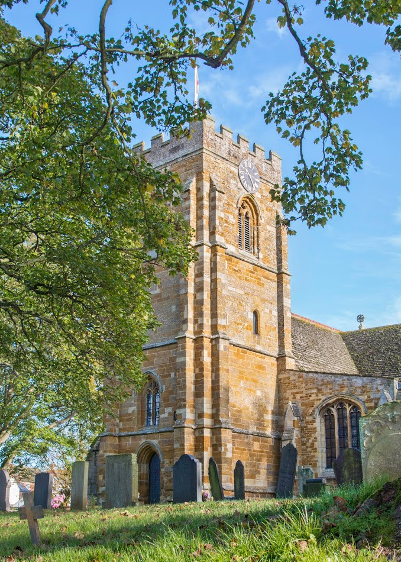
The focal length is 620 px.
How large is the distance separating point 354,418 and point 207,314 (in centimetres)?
689

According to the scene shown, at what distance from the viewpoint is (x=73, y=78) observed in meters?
12.3

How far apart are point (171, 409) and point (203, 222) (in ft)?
23.5

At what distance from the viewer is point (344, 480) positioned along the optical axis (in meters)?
12.8

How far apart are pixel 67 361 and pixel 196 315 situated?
9.22 metres

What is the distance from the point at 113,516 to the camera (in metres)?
10.5

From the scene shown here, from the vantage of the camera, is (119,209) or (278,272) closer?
(119,209)

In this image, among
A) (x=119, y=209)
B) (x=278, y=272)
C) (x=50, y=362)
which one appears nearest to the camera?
(x=119, y=209)

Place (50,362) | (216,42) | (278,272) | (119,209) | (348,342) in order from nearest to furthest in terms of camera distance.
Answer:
(216,42) → (119,209) → (50,362) → (278,272) → (348,342)

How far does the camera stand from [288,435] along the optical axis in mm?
24542

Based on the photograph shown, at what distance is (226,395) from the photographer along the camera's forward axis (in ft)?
74.2

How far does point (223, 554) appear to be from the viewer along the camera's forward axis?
5.23m

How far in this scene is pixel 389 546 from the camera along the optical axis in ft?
16.1

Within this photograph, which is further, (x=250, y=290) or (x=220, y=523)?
(x=250, y=290)

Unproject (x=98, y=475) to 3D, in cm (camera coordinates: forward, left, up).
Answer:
(2473, 405, -771)

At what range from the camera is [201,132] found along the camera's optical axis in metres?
25.1

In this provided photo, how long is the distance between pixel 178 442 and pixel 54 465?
17441mm

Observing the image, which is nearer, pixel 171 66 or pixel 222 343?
pixel 171 66

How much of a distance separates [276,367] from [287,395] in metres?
1.27

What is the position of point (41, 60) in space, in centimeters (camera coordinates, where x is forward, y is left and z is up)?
(1010, 256, 354)

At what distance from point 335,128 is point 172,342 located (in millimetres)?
14724

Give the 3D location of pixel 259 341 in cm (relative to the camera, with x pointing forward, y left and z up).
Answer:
(2542, -243, -245)

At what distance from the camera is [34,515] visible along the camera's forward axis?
838cm
